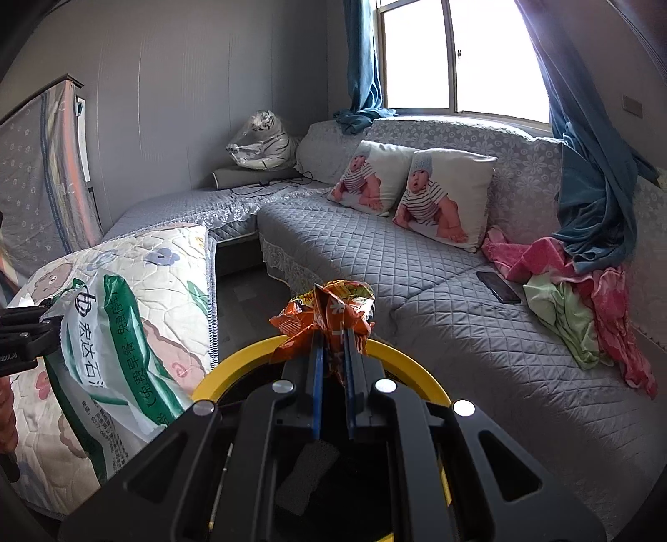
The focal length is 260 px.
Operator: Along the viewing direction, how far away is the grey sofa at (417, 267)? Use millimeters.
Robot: 669 millimeters.
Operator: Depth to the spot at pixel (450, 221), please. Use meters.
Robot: 0.821 meters.
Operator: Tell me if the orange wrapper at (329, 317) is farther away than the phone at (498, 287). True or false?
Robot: False.
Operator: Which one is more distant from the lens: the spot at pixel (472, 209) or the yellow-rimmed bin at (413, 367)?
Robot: The spot at pixel (472, 209).
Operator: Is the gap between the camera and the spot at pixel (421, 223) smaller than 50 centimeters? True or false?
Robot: False.
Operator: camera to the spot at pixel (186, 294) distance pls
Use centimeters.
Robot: 38.3 centimeters.
